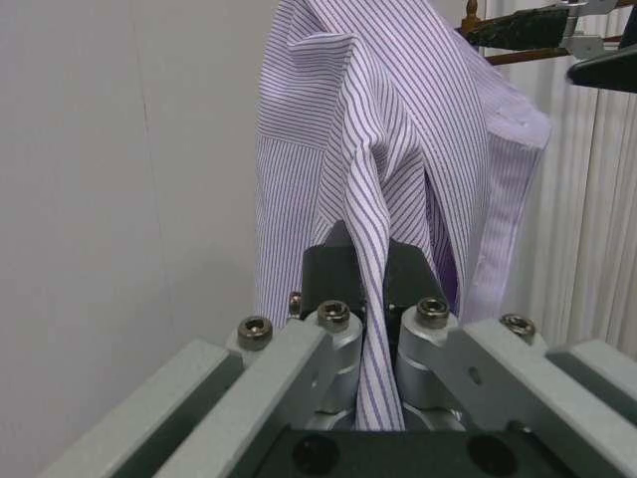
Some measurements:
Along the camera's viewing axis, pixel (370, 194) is 15.8 cm out.
